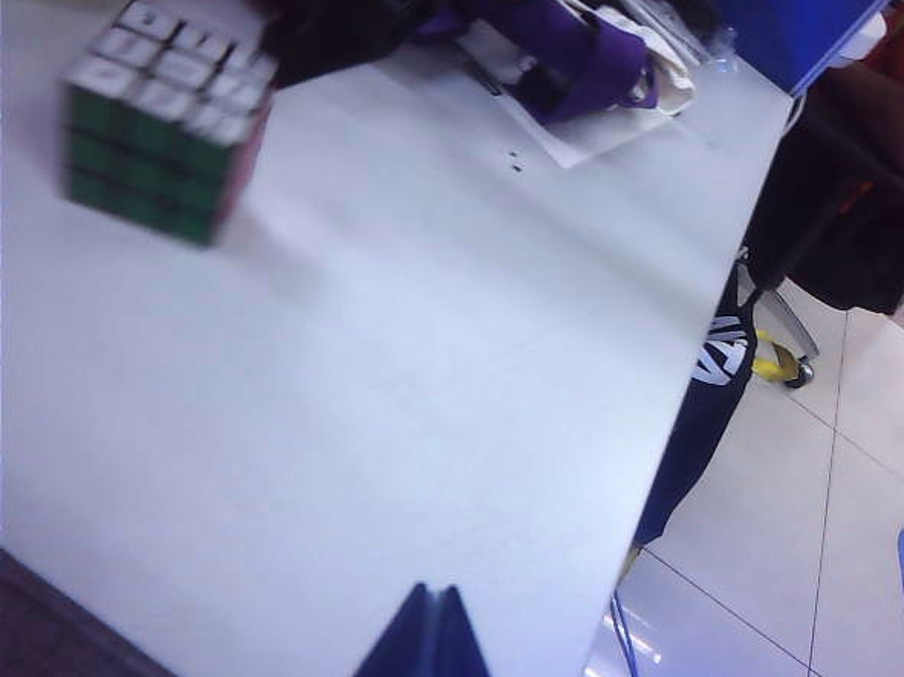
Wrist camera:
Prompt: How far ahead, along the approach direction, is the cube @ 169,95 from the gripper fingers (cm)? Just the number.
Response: 17.6

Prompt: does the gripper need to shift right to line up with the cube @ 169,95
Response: no

